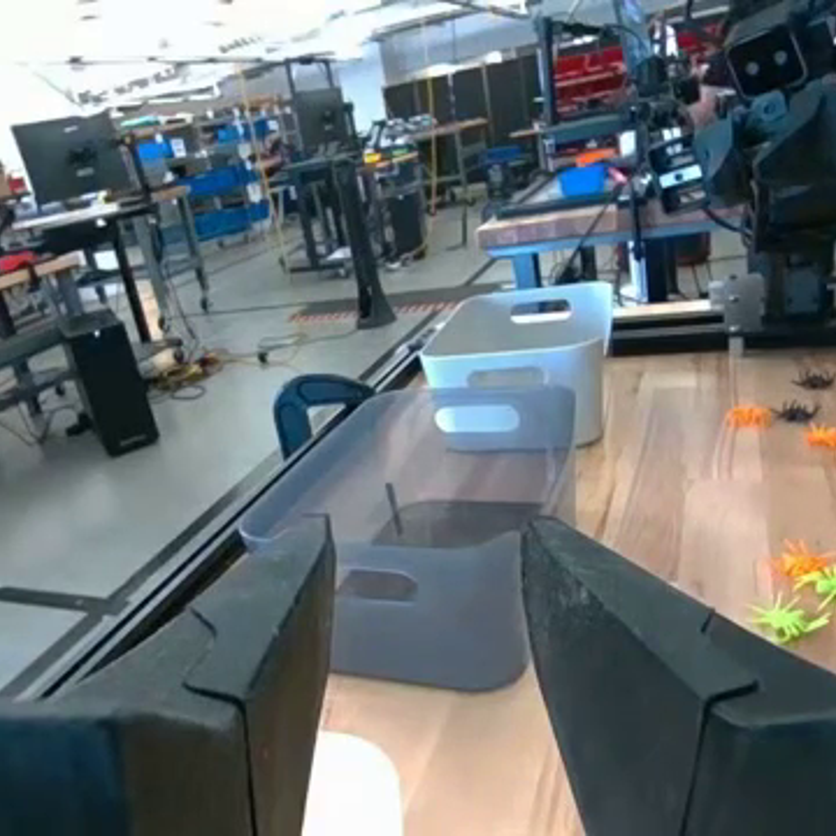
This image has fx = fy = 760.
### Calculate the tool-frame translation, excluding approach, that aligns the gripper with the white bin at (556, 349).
Right 12.1 cm, down 7.6 cm

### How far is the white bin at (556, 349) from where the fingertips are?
44.5 cm

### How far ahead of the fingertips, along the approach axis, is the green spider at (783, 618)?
20.2 cm

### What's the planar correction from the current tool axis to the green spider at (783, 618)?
Right 18.4 cm, down 14.9 cm

